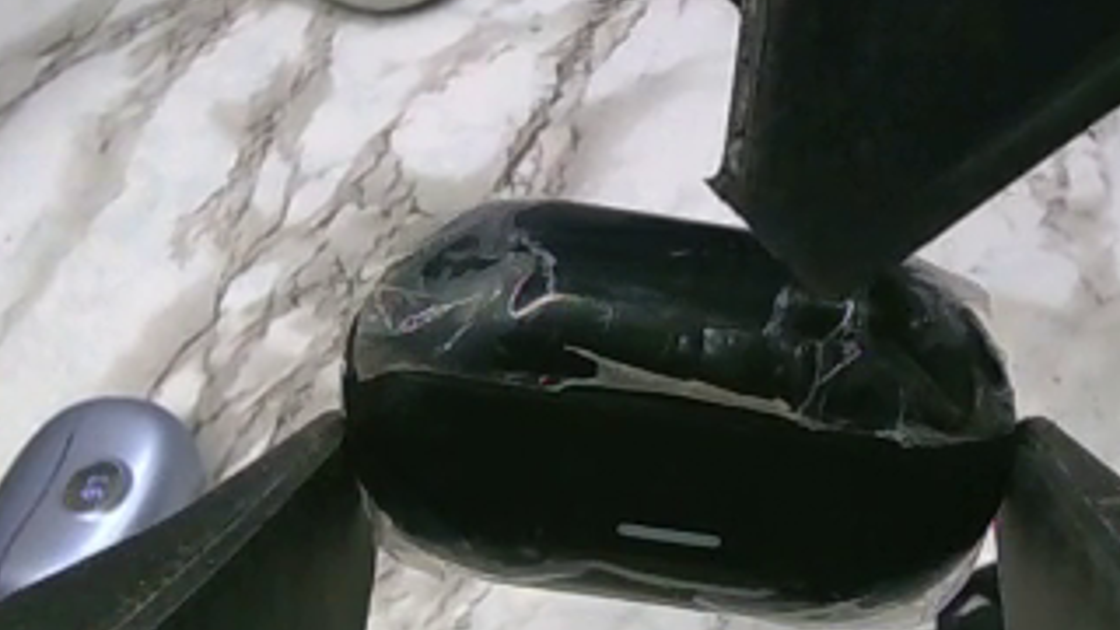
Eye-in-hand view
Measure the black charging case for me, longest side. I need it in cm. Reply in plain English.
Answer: My estimate is 6.3 centimetres.
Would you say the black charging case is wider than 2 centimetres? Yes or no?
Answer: Yes
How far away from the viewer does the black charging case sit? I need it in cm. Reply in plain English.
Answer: Approximately 12.5 centimetres.
